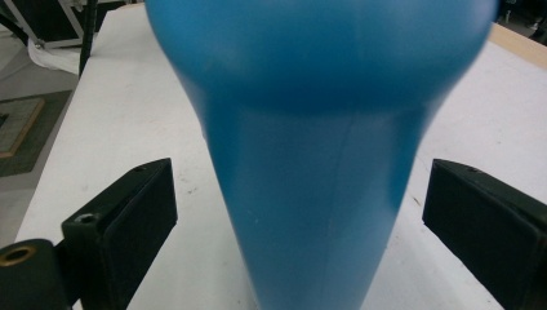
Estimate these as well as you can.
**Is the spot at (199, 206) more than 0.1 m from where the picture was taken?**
yes

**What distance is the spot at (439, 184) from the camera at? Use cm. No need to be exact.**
Close to 9 cm.

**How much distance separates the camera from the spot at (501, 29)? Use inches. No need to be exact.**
Maybe 16 in.

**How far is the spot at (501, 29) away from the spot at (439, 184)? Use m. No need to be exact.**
About 0.47 m, straight-line.

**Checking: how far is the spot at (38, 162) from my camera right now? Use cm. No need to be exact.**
It's 116 cm away.

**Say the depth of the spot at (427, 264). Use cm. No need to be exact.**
Estimated at 17 cm.

